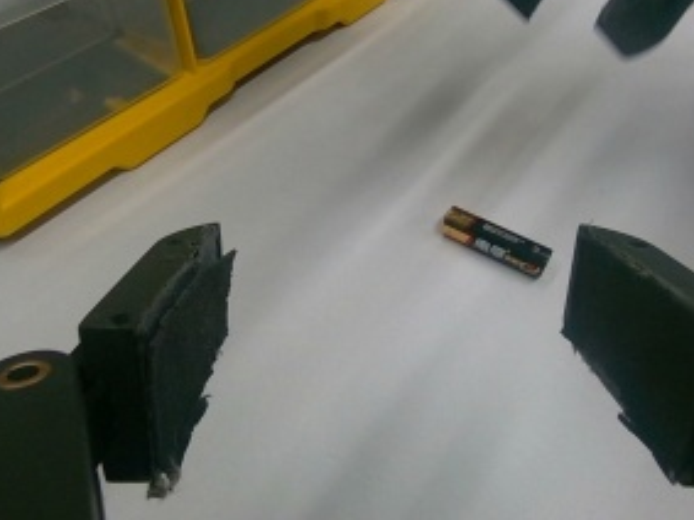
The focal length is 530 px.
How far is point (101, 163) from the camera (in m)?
0.263
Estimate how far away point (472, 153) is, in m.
0.294
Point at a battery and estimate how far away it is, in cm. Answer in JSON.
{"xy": [494, 241], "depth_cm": 23.9}
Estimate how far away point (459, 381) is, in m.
0.209
